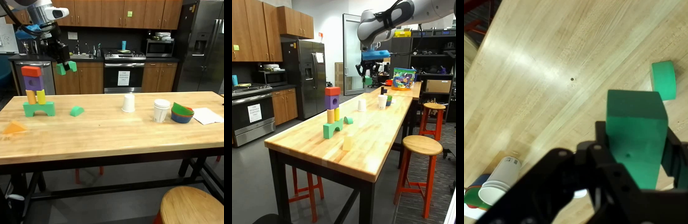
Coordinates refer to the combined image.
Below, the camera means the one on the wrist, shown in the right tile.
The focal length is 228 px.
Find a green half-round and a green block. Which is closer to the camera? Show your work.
Green half-round: pixel (664, 80), depth ≈ 41.3 cm
Green block: pixel (639, 148), depth ≈ 14.7 cm
Compare the depths: 14.7 < 41.3
Closer: green block
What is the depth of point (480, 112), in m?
0.549
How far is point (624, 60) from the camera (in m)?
0.439
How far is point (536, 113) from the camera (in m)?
0.534
